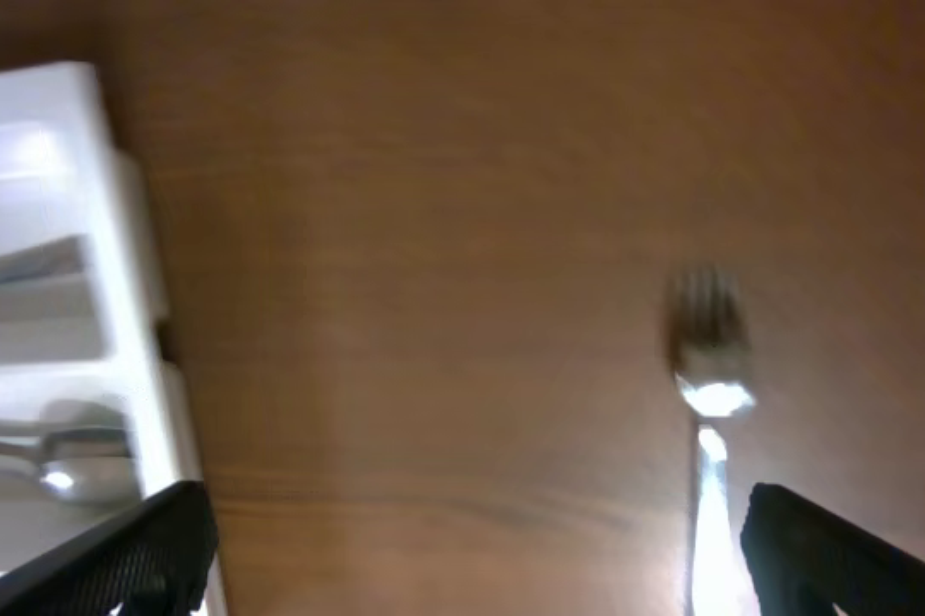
How far left or right of the fingertips is the metal spoon at <79, 459>? (Unit: centimeters) Leave out the unit. Positive means right.
-21.6
